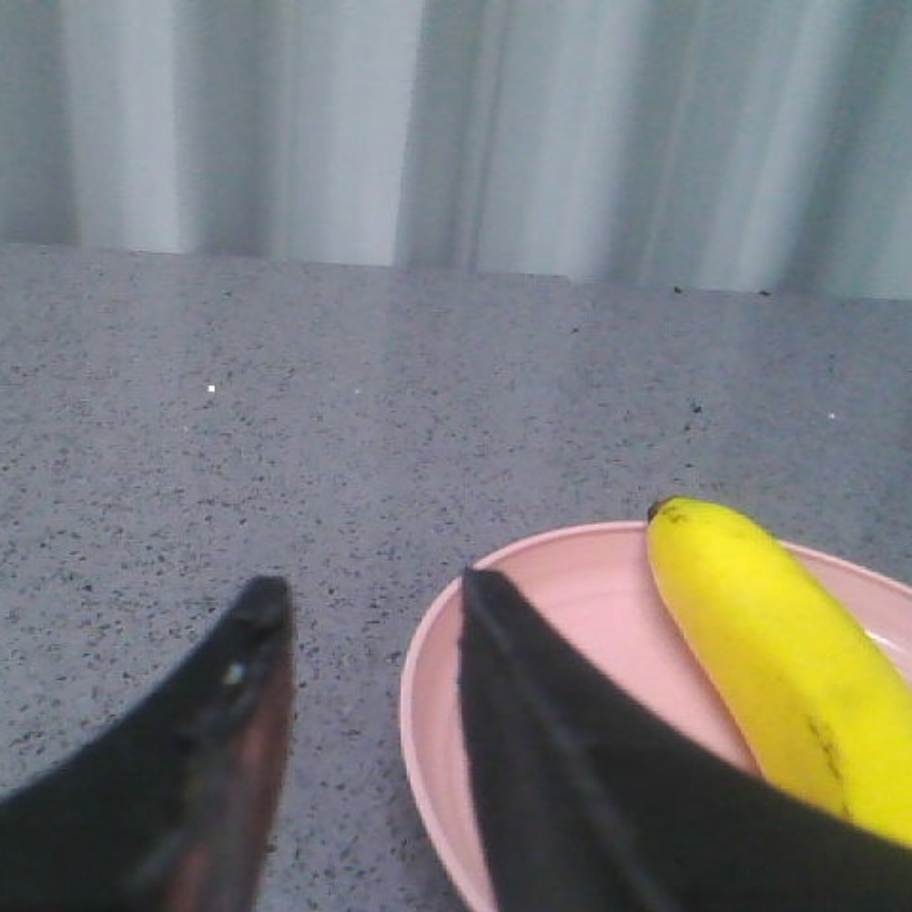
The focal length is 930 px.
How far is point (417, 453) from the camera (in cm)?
42.6
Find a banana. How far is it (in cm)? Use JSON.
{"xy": [836, 730], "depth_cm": 23.0}
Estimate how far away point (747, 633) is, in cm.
26.5
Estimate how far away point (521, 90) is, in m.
0.62
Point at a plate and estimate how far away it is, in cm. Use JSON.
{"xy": [584, 574], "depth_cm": 32.6}
